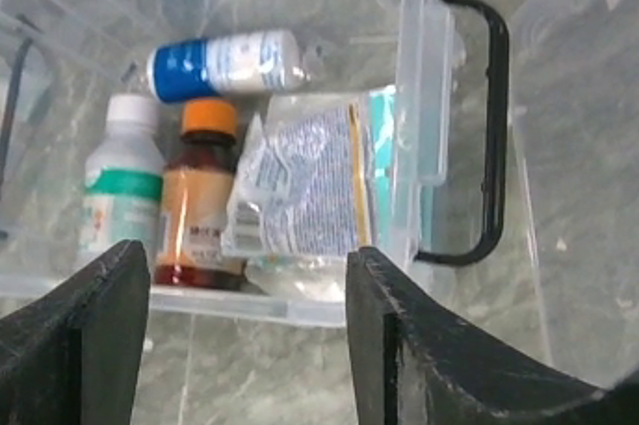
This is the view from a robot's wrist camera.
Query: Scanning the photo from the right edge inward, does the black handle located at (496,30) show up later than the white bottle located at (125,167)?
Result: no
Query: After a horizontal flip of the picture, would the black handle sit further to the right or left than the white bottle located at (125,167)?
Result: left
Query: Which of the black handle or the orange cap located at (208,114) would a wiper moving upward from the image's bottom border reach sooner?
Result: the orange cap
